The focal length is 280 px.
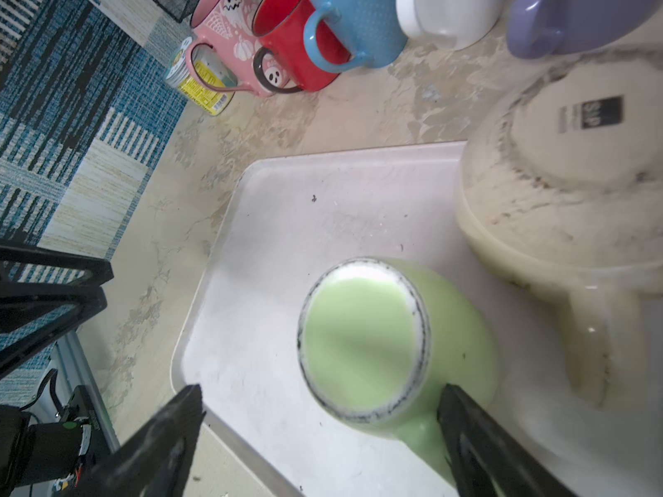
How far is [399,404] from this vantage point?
0.090 meters

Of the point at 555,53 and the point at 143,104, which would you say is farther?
the point at 143,104

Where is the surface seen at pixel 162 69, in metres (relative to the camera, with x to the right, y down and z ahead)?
(-0.389, -0.384, 0.620)

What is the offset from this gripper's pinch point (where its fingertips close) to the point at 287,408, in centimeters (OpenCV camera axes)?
(-3.2, 7.4, 13.6)

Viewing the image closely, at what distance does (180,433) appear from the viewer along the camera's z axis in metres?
0.080

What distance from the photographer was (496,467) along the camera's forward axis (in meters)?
0.069

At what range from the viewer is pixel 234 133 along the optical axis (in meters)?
0.435

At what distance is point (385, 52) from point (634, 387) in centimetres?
29.7

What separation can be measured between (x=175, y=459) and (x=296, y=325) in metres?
0.173

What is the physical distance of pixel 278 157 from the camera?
1.158 ft

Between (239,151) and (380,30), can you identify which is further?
(239,151)

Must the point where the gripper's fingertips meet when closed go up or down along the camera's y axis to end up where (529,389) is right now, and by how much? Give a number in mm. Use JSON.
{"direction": "down", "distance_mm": 22}

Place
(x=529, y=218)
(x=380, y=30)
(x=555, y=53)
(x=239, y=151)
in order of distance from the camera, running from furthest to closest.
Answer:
(x=239, y=151) → (x=380, y=30) → (x=555, y=53) → (x=529, y=218)

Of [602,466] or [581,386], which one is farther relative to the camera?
[602,466]

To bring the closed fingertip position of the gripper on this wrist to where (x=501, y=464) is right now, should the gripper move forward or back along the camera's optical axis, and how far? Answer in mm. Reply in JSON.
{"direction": "back", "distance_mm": 28}

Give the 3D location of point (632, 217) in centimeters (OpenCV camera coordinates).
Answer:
(9.3, -0.9, 9.1)

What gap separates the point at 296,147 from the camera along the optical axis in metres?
0.340

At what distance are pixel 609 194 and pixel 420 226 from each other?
12.8 centimetres

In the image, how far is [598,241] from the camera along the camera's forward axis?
9.7 cm

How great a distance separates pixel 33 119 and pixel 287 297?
1.999 feet

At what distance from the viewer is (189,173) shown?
0.479m

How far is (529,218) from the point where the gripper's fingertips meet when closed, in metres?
0.099

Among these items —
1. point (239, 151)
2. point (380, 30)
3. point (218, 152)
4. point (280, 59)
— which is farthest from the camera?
point (218, 152)

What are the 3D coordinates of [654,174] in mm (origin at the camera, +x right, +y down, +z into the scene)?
(97, -21, 87)

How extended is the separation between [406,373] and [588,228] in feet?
0.249

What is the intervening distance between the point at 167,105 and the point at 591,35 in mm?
746

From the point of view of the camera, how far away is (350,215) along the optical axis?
257 millimetres
